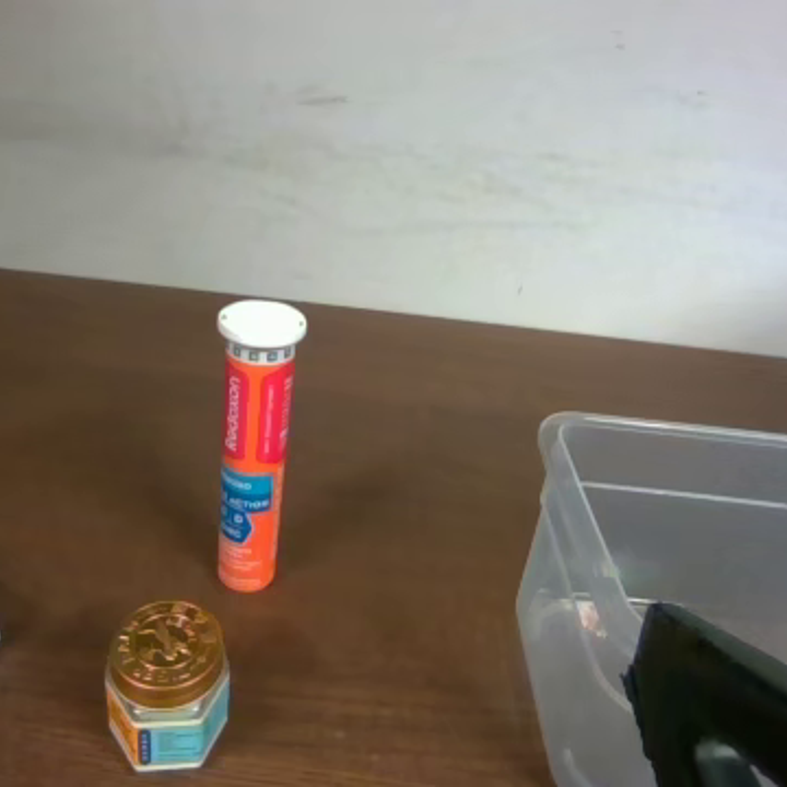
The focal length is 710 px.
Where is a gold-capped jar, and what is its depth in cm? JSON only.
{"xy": [167, 665], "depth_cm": 23.6}
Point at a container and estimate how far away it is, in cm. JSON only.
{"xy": [259, 324], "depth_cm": 27.7}
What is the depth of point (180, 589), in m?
0.33
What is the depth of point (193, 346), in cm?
54.7
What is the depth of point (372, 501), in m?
0.40
